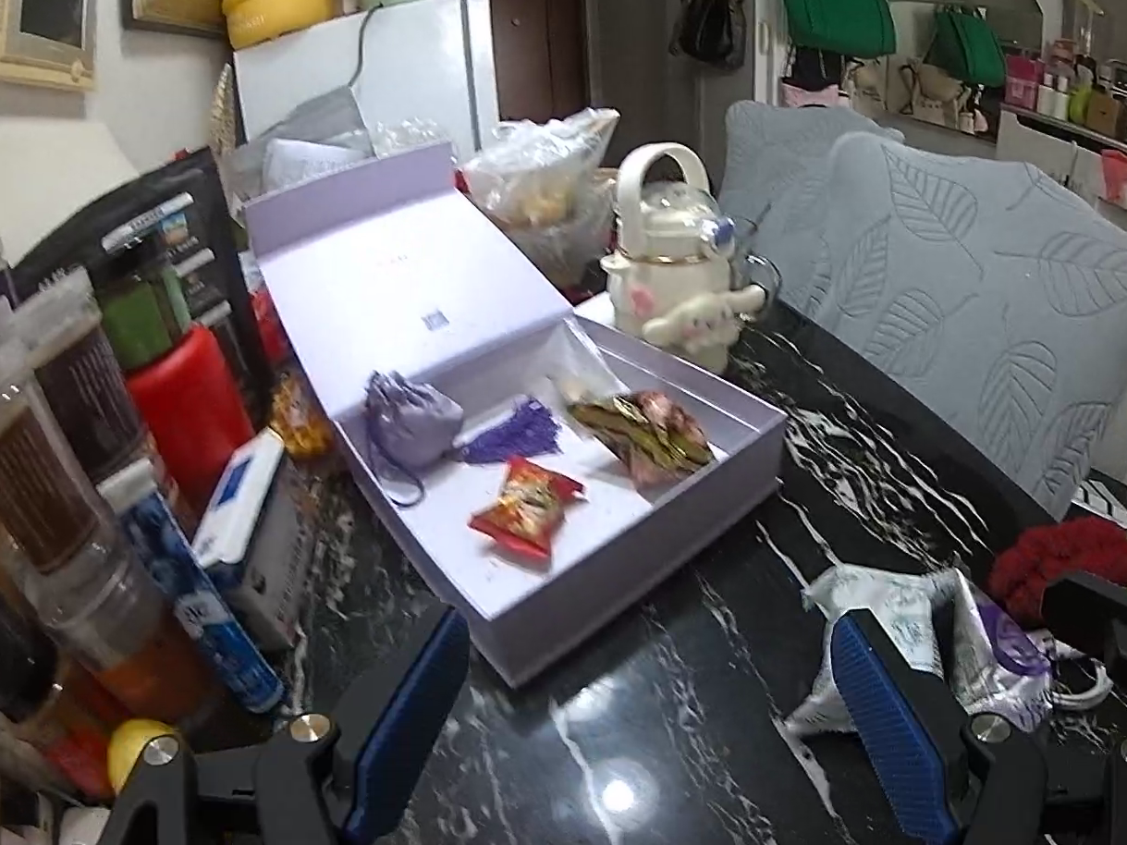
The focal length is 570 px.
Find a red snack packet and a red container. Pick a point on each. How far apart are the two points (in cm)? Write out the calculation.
Red snack packet: at (526, 516), depth ~ 32.6 cm
Red container: at (187, 395), depth ~ 26.9 cm
Difference in the image plane ~ 23.0 cm
Depth difference = 32.6 - 26.9 = 5.7 cm
Straight-line distance = sqrt(difference in the image plane**2 + depth difference**2) = sqrt(23.0**2 + 5.7**2) = 23.7 cm
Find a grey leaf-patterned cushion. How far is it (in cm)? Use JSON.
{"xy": [973, 277], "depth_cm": 50.3}
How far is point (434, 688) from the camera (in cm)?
9.3
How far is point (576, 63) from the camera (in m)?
3.189
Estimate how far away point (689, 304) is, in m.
0.397
